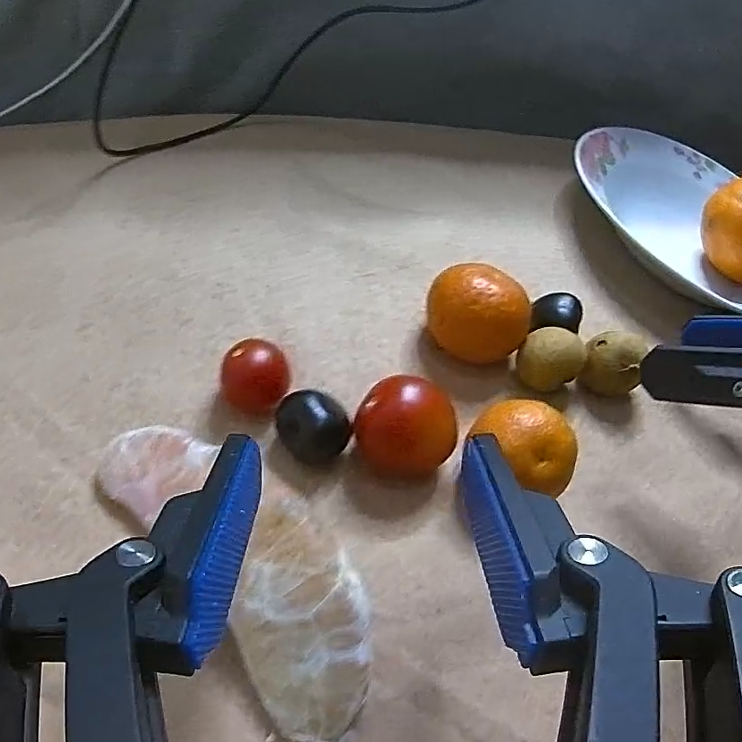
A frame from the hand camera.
What width must the gripper clear to close on the small dark fruit located at [310, 424] in m? Return JSON.
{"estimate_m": 0.021}
Estimate the real-world distance between the flowered white plate located at [652, 186] and the small dark fruit located at [310, 424]. Answer in m. Return JSON.
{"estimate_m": 0.292}
